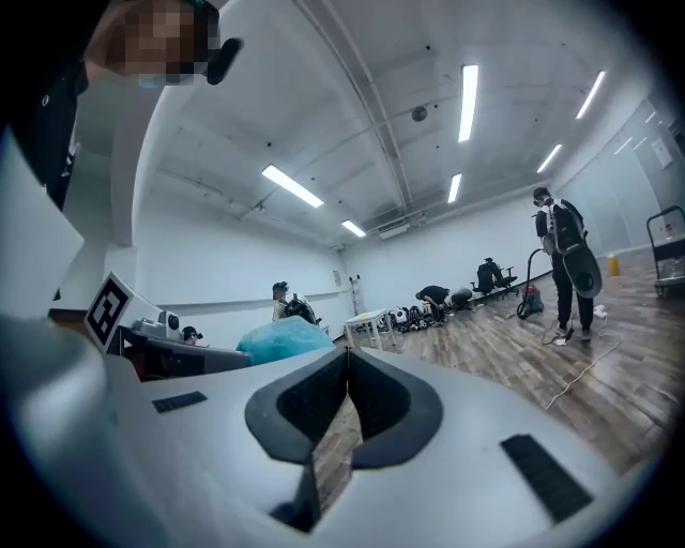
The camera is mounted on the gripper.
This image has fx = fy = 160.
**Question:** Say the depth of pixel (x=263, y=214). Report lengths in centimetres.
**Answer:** About 308.9 cm

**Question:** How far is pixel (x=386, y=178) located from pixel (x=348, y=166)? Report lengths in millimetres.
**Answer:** About 896 mm

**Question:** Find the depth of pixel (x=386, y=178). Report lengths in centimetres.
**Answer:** About 312.9 cm

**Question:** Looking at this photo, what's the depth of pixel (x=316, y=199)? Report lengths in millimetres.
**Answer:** About 2563 mm

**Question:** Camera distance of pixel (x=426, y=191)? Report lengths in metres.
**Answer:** About 4.179 m

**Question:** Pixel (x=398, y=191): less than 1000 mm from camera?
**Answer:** No

